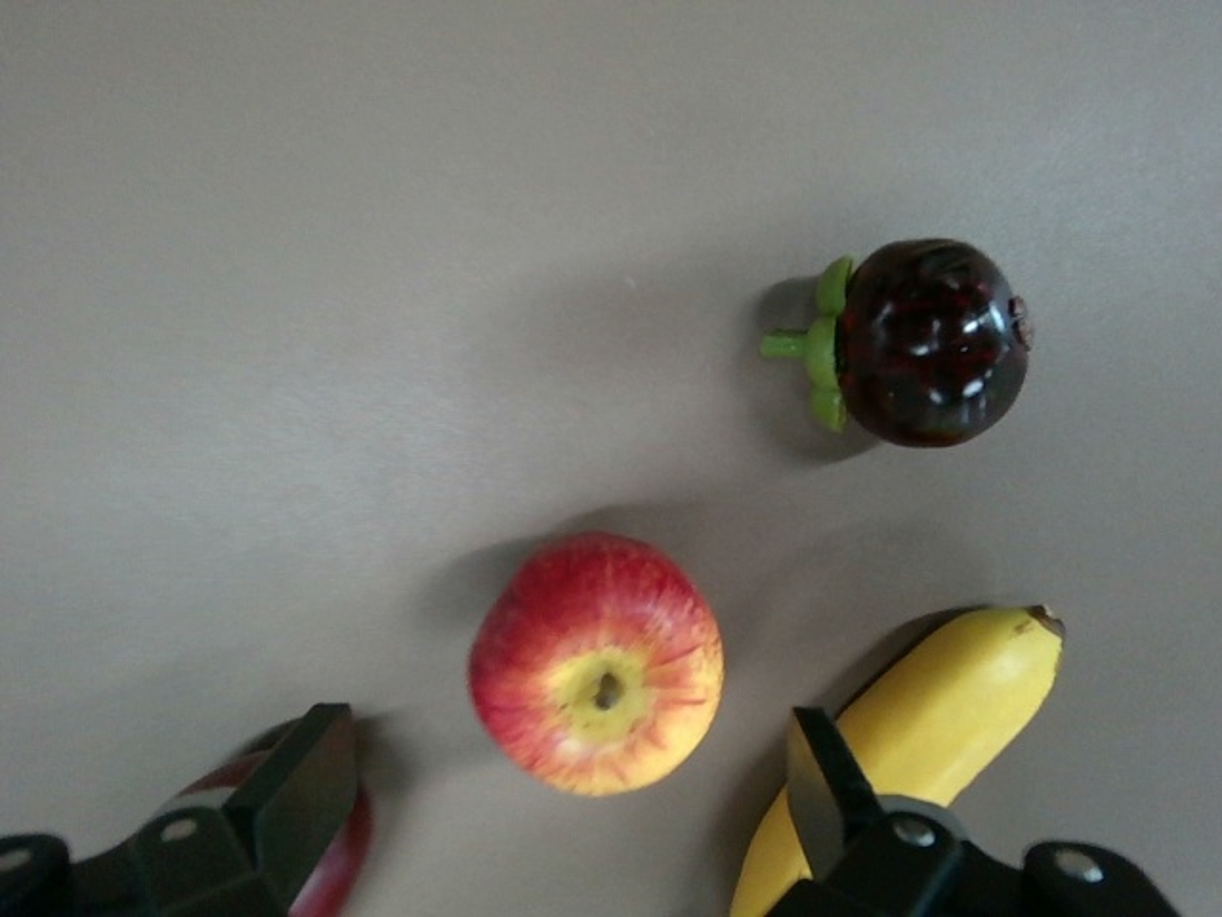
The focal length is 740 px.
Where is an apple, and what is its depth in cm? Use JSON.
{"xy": [596, 669], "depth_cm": 19.9}
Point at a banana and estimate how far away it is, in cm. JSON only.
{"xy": [940, 715], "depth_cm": 23.3}
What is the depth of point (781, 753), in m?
0.269
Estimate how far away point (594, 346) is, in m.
0.249
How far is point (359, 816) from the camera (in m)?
0.230
